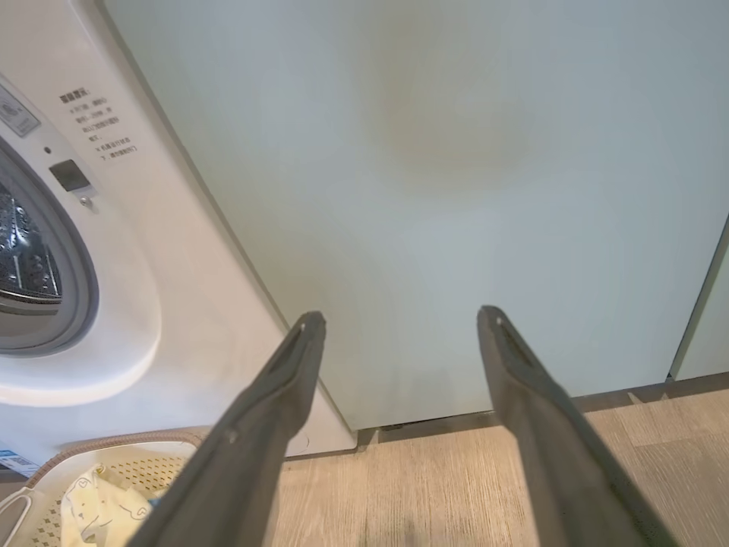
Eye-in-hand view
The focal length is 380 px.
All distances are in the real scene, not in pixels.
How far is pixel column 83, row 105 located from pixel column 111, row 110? The distance is about 0.7 in.
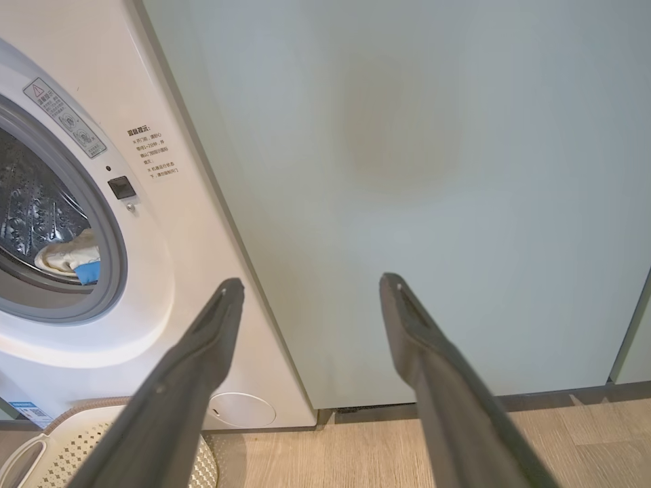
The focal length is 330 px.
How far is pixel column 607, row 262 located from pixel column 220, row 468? The distance is about 25.1 in.
